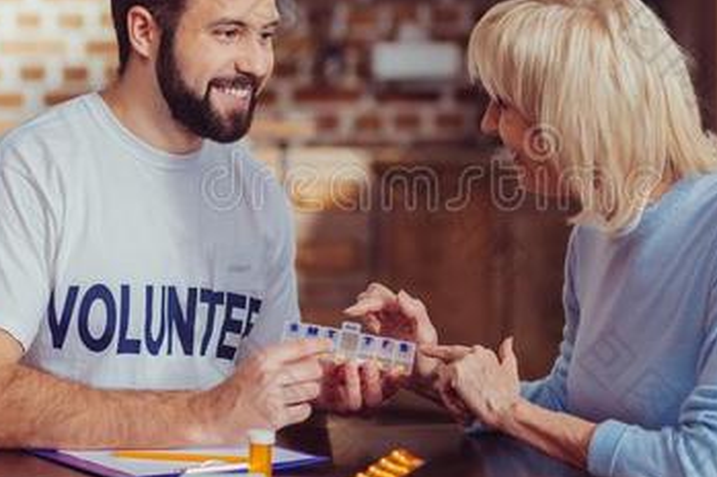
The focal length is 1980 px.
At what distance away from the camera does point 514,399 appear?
212 centimetres

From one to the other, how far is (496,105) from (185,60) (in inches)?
23.0

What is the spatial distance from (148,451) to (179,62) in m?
0.69

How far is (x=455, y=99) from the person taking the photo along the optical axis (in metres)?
6.47

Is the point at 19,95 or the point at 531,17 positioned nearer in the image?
the point at 531,17

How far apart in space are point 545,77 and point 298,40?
4333 millimetres

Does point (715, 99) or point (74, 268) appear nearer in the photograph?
point (74, 268)

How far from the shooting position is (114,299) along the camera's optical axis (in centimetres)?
252

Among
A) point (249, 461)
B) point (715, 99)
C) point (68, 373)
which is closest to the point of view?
point (249, 461)

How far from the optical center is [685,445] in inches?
77.9

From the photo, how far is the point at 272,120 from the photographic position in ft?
20.7

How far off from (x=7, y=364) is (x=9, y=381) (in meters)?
0.05

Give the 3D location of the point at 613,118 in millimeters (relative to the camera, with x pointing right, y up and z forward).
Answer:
(274, 129, 2121)

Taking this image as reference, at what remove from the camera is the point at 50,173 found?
2539mm

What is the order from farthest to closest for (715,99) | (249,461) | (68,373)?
(715,99) → (68,373) → (249,461)

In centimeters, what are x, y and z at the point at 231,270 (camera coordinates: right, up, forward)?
(-17, -4, 264)

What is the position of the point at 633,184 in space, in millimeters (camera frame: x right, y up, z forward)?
(302, 60, 2163)

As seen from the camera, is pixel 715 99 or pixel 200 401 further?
pixel 715 99

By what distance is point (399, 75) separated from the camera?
250 inches

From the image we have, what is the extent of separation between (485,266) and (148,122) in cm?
324

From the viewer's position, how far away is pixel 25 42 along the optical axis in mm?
6303

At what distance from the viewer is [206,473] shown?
192cm

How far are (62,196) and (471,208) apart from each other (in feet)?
11.4
